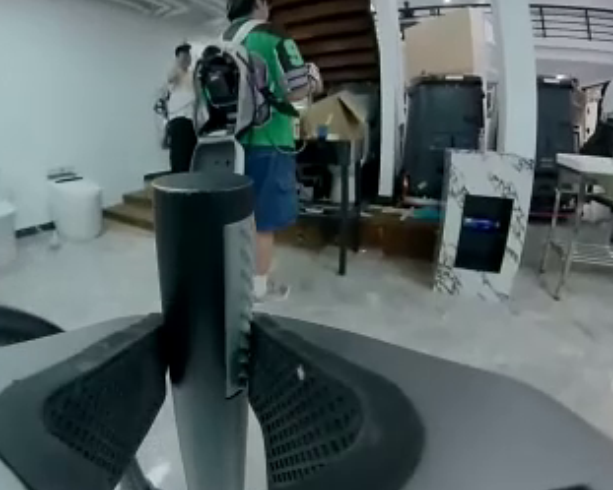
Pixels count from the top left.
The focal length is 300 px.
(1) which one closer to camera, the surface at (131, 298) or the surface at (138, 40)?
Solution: the surface at (131, 298)
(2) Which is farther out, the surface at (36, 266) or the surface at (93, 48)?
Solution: the surface at (93, 48)
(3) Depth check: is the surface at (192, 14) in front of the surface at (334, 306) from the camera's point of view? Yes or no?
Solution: no
